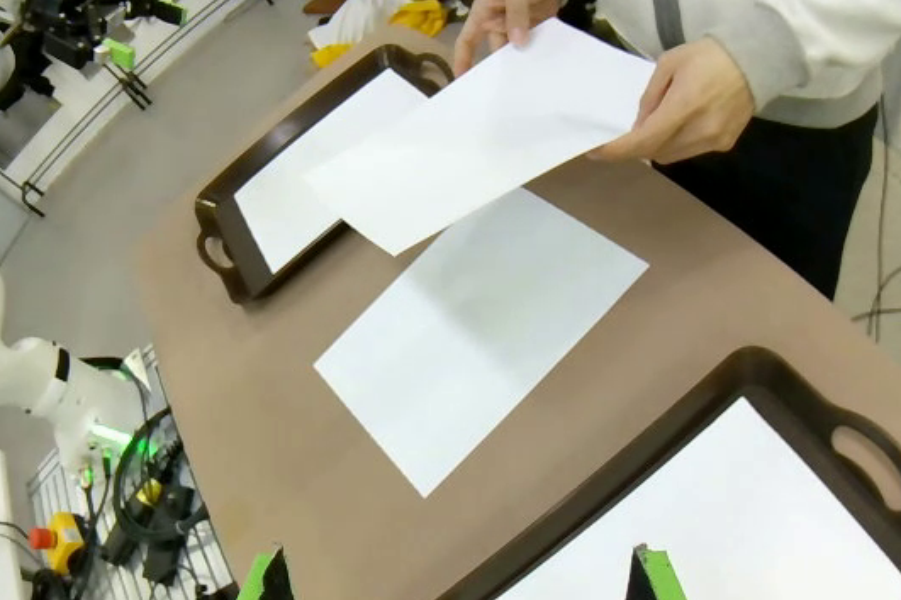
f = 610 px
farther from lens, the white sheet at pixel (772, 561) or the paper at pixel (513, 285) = the paper
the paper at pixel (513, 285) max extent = 294 millimetres
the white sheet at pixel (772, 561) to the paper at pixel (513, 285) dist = 346 millimetres
